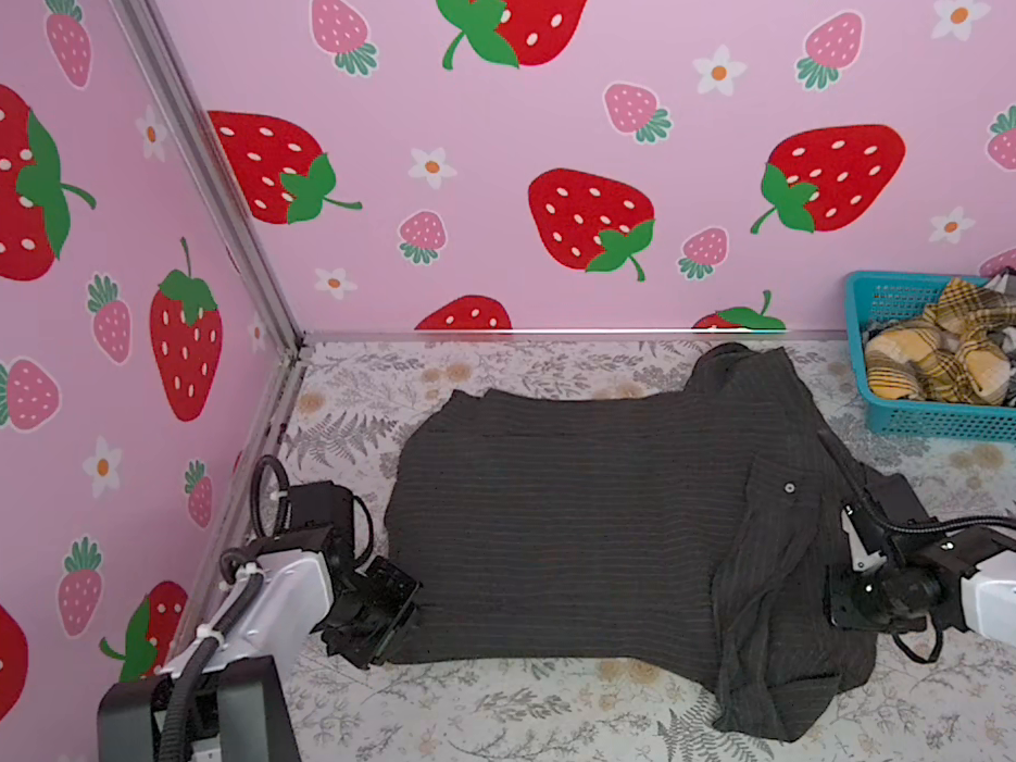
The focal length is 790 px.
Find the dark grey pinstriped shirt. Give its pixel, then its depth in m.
(702, 536), 0.932 m
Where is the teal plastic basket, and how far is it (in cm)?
(870, 297), 119.0 cm
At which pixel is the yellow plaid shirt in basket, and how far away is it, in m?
(952, 351), 1.078 m
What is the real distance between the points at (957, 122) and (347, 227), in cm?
82.5
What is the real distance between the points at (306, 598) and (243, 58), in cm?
67.9
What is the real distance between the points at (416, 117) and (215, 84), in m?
0.236
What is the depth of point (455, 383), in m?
1.183
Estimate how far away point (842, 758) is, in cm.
84.2
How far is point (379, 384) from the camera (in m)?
1.178
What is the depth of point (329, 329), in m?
1.262
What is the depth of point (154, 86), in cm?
91.7
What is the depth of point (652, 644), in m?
0.888
